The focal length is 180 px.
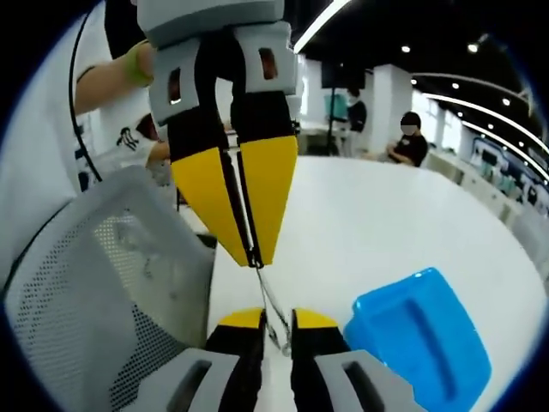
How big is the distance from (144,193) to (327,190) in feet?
1.195

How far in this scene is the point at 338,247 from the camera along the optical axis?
251 mm

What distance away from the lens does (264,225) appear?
63 millimetres

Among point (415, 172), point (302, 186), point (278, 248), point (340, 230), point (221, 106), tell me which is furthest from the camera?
point (221, 106)

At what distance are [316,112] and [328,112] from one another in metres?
2.177

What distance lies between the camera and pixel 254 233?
63 mm

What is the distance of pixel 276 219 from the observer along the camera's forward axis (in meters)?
0.062

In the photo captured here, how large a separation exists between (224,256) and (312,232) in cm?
13.8

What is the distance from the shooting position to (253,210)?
0.201ft

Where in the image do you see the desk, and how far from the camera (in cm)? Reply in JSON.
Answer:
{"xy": [387, 215], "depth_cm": 32.9}

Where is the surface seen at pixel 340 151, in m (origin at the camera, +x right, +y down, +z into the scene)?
(0.802, -0.851, 2.057)

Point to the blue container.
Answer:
(429, 343)

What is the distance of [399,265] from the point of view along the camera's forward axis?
0.215m

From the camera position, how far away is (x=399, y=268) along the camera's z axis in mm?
210

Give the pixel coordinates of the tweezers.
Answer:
(267,296)

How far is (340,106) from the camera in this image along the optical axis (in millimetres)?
1397

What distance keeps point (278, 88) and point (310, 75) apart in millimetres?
4166

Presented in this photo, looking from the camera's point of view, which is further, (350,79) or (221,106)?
(221,106)

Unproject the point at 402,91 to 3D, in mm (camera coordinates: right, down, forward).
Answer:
(2413, -2458, 2180)

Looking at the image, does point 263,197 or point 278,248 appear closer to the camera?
point 263,197
